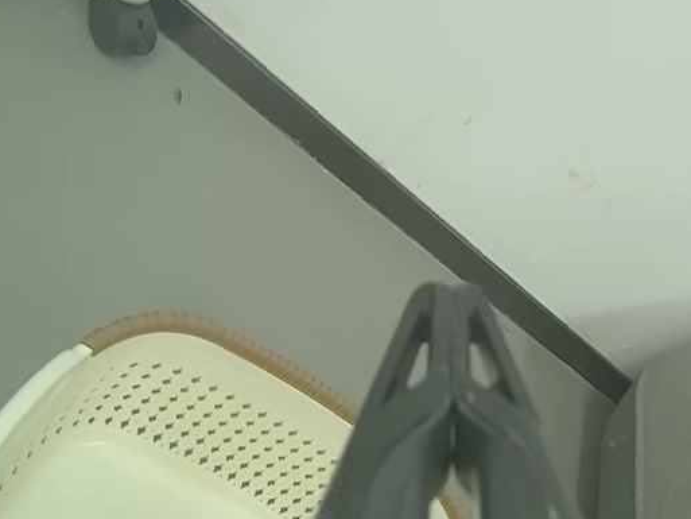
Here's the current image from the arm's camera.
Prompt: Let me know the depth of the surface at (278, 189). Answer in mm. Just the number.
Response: 714

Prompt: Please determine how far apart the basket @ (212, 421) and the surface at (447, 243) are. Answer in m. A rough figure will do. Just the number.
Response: 0.40

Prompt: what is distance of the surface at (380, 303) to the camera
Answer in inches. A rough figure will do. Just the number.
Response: 28

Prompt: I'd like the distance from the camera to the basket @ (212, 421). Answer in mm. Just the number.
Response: 476

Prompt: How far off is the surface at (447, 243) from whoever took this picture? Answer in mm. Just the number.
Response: 781

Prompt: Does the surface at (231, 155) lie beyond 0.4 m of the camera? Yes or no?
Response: Yes.

